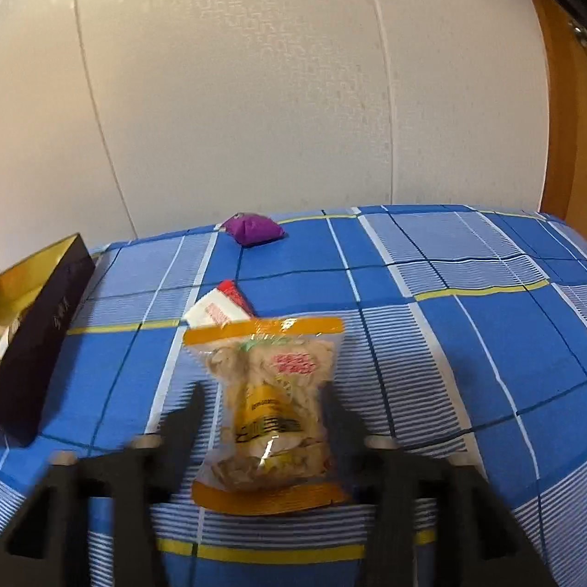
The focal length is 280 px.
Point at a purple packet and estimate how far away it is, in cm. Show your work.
Position in the image: (249, 228)
Endpoints: (248, 213), (256, 244)
Span in pixels = √((256 - 248)² + (244 - 213)²) = 32 px
True span ≈ 3.3 cm
Depth = focal length · true span / span in pixels = 280 · 3.3 / 32 = 28.9 cm
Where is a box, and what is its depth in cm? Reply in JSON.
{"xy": [52, 278], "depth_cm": 22.4}
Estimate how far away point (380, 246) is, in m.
0.253
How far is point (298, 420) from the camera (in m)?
0.095
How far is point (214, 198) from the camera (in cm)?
37.3
